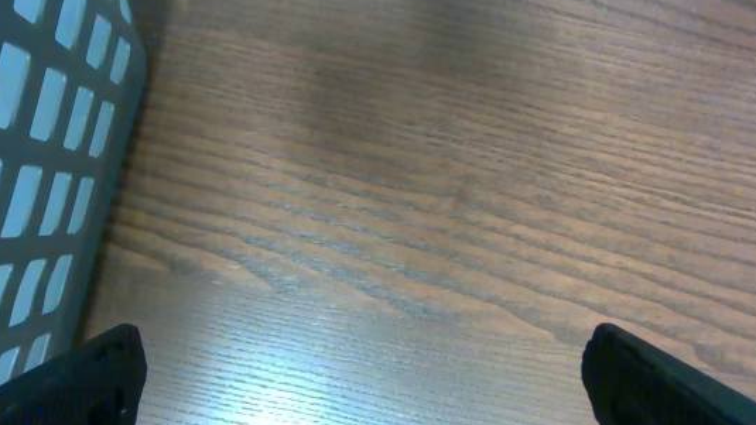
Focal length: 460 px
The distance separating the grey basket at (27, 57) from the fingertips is 5.7 inches.
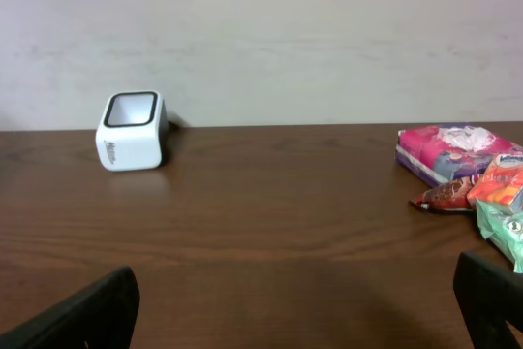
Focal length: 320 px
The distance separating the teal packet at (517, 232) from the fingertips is 12.3 inches.
